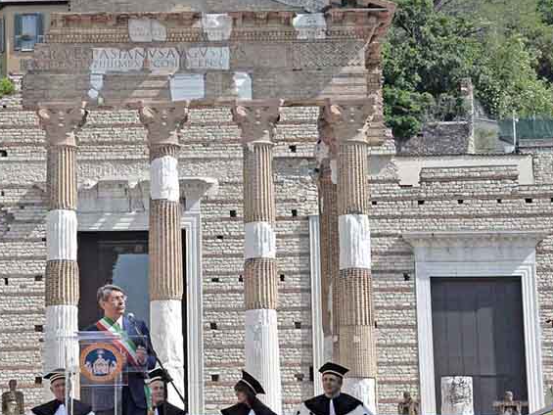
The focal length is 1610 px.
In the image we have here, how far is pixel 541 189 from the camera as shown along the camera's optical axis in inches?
1496

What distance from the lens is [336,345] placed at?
3043 cm

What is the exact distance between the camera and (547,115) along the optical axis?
6141 centimetres

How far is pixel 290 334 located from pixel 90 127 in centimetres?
685

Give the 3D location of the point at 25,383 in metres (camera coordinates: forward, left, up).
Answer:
(36.29, 5.68, -3.99)

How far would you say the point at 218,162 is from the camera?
3803 cm

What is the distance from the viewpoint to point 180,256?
30.5m

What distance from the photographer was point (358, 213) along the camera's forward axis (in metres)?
30.4

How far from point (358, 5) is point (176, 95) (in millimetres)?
3964

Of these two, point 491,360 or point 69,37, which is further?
point 491,360

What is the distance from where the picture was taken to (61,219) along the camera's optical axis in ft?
99.4

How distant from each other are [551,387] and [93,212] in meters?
11.1

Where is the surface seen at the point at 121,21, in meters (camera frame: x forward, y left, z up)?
(30.44, 2.93, 3.53)

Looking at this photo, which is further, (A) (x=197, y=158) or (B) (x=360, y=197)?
(A) (x=197, y=158)

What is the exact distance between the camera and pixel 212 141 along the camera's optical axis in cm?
3821

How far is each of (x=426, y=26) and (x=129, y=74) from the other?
30421 millimetres

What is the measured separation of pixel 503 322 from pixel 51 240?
11.6 m

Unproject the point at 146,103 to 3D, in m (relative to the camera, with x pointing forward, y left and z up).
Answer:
(30.45, 2.46, 1.98)

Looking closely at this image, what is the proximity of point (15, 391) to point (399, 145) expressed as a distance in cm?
1902

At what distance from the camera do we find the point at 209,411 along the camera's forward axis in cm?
3594

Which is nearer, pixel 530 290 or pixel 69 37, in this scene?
pixel 69 37
